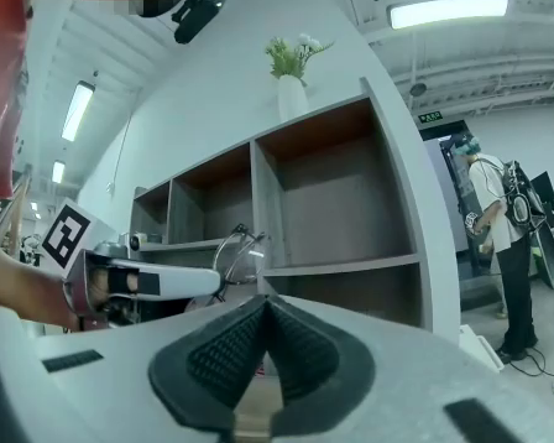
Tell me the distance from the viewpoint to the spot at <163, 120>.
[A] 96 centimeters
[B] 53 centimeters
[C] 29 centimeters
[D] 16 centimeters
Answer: A
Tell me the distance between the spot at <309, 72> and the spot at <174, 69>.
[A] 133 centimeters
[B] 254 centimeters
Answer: A
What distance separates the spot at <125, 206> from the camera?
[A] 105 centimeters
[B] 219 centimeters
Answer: A
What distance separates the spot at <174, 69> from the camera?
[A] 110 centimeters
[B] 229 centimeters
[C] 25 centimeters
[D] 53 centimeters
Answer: A
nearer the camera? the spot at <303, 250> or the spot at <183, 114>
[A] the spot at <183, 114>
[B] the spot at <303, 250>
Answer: B
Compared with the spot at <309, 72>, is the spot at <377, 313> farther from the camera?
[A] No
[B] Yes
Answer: A
